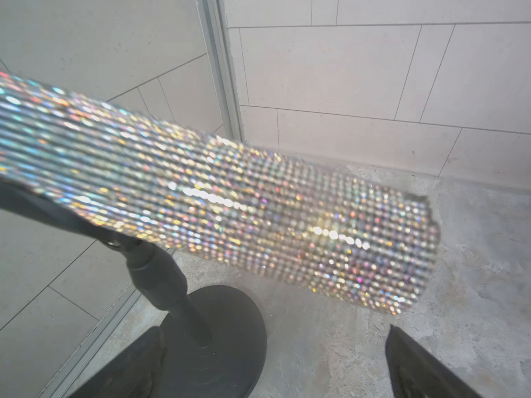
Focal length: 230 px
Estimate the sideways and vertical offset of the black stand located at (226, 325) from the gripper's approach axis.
To line the gripper up with the black stand located at (226, 325) in its own frame, it should move 5.1 cm left and 11.9 cm down.
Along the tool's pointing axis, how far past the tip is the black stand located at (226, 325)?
The remaining forward travel before the fingers are even with the black stand located at (226, 325) is 8.9 cm.
